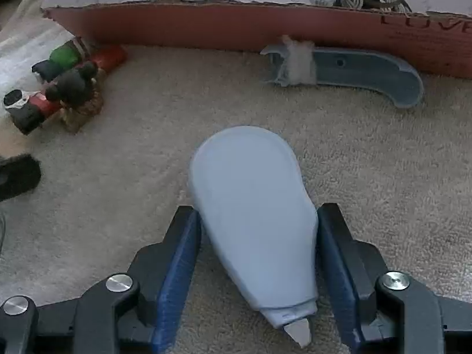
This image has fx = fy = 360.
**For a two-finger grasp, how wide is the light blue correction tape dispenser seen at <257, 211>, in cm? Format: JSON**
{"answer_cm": 3.4}

